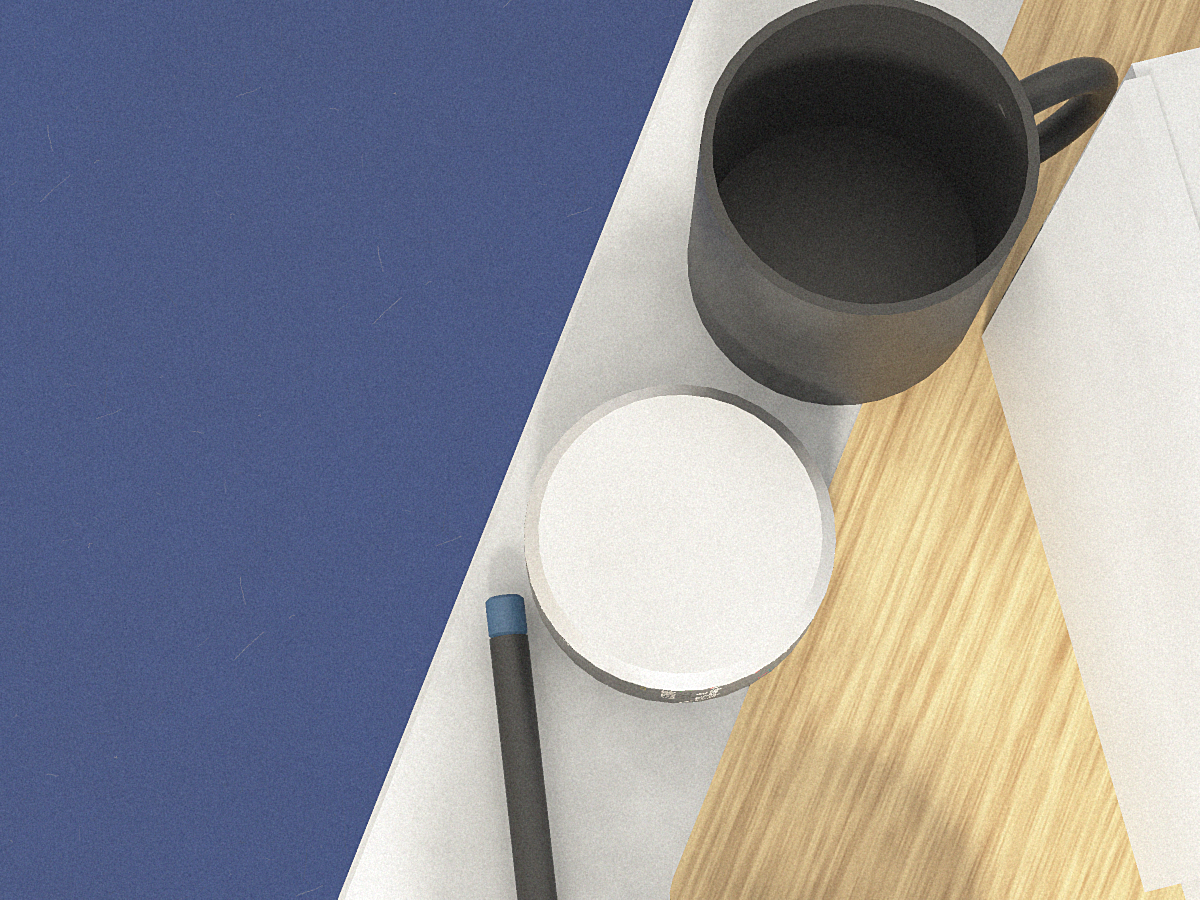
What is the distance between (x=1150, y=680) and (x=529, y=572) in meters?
0.167

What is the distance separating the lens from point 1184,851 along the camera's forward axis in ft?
2.128

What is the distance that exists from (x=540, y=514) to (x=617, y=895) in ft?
0.355

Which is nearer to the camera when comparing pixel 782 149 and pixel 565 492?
pixel 565 492

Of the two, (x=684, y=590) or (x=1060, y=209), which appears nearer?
(x=1060, y=209)

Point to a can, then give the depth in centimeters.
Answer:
(678, 543), 69.0 centimeters

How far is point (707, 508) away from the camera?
0.692 meters

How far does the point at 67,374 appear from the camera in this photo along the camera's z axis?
66.56 inches

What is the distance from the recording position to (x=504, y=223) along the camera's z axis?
1.715m

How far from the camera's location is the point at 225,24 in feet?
5.728

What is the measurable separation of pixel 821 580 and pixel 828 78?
0.462ft

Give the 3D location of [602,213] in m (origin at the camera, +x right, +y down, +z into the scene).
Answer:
(0.002, -0.159, 1.716)

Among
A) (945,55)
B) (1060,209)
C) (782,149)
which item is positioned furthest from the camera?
(782,149)

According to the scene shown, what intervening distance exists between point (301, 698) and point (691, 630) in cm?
98.9

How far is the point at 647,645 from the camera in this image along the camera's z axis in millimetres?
683

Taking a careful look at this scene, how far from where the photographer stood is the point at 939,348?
0.702m

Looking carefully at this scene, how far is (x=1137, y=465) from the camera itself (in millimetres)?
604

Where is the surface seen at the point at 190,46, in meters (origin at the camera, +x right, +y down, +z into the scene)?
(-0.280, -0.276, 1.742)
